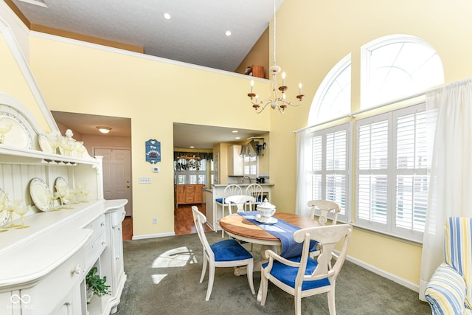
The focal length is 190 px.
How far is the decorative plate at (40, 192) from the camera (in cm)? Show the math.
Endpoints: (32, 178), (49, 210)
Real size ~ 30.4 cm
Size in the image = sqrt((49 - 32)**2 + (210 - 178)**2) = 36 px
Depth = focal length * real size / size in the image = 190 * 30.4 / 36 = 160.4 cm
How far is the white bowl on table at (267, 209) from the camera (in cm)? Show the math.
Endpoints: (265, 198), (265, 223)
Real size ~ 28.3 cm
Size in the image = 223 - 198 = 25 px
Depth = focal length * real size / size in the image = 190 * 28.3 / 25 = 215.1 cm
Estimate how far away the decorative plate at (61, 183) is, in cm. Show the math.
Endpoints: (58, 176), (58, 190)
Real size ~ 13.3 cm
Size in the image = 190 - 176 = 14 px
Depth = focal length * real size / size in the image = 190 * 13.3 / 14 = 180.5 cm
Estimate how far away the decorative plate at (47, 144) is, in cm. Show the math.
Endpoints: (39, 134), (53, 153)
Real size ~ 19.6 cm
Size in the image = sqrt((53 - 39)**2 + (153 - 134)**2) = 24 px
Depth = focal length * real size / size in the image = 190 * 19.6 / 24 = 155.2 cm
